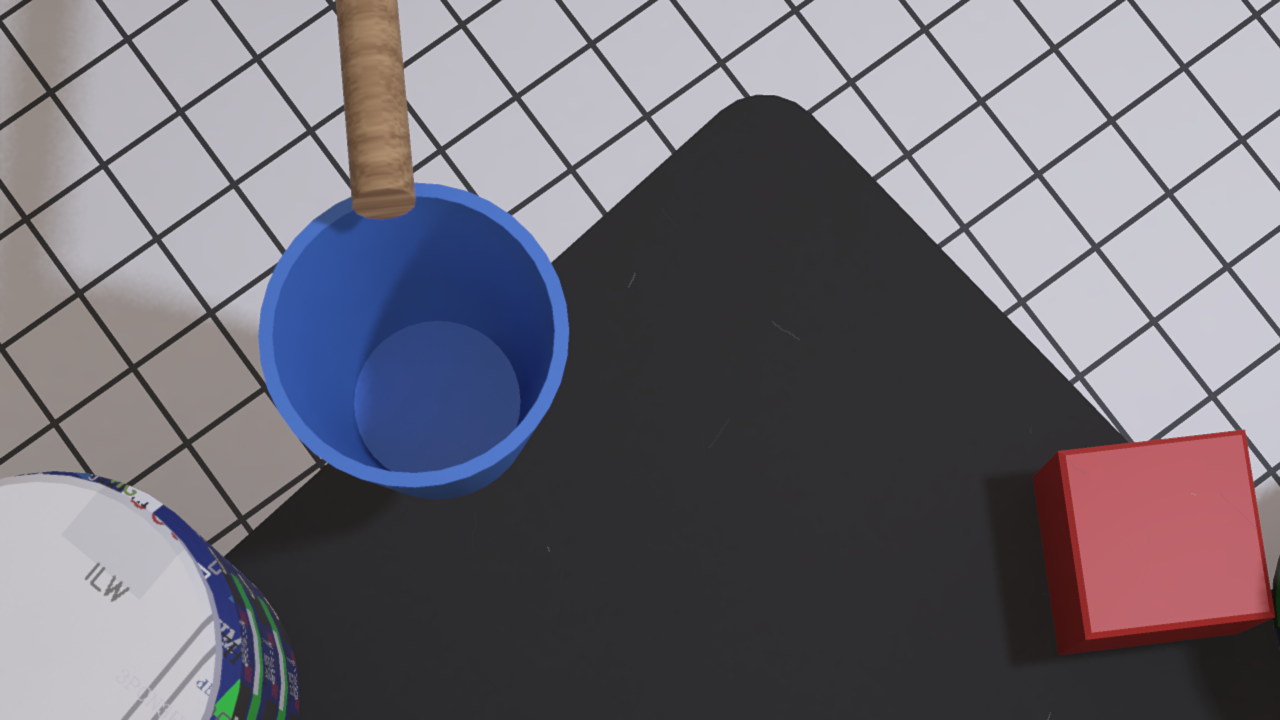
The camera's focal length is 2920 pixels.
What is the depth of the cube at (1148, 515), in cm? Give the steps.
True size ≈ 5.1 cm
Endpoints: (1138, 442), (1167, 641)
Size in the image = √((1167 − 1138)² + (641 − 442)²) = 201 px
Distance = focal length × true size / size in the image = 2920 × 5.1 / 201 = 74.1 cm
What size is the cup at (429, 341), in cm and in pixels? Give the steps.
True size ≈ 6.5 cm
Endpoints: (273, 272), (553, 396)
Size in the image = √((553 − 273)² + (396 − 272)²) = 306 px
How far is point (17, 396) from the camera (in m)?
0.772
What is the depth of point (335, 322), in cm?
66.5
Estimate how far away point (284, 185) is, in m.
0.784
